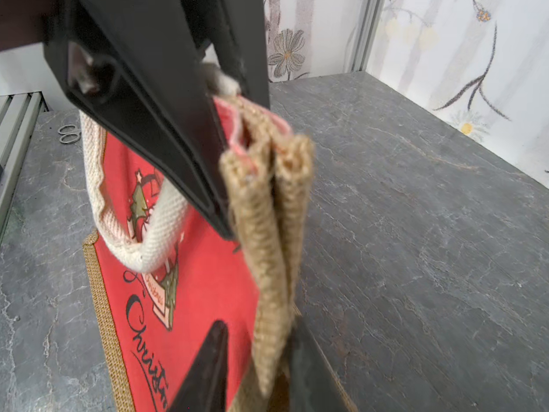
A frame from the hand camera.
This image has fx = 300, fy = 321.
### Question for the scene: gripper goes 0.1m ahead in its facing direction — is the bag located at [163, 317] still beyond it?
No

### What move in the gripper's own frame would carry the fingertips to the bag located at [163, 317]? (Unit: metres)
Left: 0.051m, down: 0.052m, forward: 0.049m

